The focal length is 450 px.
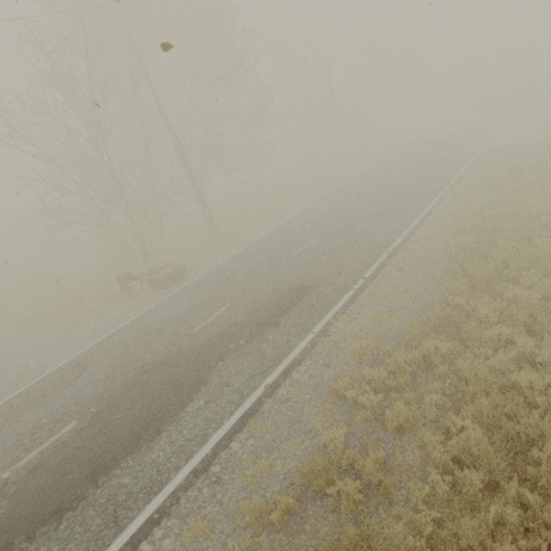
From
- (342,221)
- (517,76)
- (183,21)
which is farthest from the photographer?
(517,76)

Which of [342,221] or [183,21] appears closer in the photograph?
[342,221]

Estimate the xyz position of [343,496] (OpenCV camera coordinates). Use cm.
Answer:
(97, 298, 640)

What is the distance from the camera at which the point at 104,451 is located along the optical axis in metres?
9.40

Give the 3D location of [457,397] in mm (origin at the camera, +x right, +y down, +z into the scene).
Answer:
(3302, 2162, 8003)

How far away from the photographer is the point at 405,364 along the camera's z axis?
8989 mm

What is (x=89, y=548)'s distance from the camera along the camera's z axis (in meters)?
7.48

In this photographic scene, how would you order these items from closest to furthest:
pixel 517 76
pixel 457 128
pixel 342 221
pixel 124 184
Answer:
pixel 342 221
pixel 124 184
pixel 457 128
pixel 517 76

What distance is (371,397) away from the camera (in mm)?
7931

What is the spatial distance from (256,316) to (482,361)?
6.56 meters

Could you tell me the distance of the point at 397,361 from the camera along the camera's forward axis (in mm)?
8654

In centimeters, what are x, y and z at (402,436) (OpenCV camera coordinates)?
(214, 263, 753)

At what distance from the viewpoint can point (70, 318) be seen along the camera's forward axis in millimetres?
18779

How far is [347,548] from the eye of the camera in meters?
5.80

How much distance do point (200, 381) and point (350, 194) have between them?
14672 millimetres

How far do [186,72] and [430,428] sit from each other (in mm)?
27652

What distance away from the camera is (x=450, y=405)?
25.3ft

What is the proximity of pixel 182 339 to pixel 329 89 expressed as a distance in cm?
2715

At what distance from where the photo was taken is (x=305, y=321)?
11779mm

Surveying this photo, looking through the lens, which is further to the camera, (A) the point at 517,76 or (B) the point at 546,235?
(A) the point at 517,76

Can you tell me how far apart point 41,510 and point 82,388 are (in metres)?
3.84

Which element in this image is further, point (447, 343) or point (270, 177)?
point (270, 177)

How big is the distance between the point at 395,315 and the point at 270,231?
10.8m
